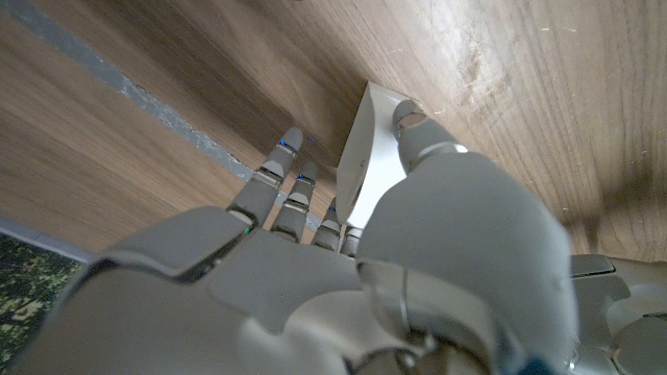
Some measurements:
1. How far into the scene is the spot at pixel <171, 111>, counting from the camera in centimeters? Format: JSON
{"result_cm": 18.8}
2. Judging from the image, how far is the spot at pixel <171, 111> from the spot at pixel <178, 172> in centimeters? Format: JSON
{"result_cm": 6.1}
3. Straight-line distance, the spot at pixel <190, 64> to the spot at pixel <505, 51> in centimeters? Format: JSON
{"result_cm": 22.2}
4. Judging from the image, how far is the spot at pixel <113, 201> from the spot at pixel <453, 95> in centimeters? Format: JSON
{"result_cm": 35.2}
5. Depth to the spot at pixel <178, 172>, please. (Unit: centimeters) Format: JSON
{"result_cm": 22.8}
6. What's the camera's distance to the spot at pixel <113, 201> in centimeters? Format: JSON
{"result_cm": 25.3}
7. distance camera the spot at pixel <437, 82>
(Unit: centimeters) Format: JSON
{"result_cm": 17.3}
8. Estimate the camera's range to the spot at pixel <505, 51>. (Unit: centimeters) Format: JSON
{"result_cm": 16.0}
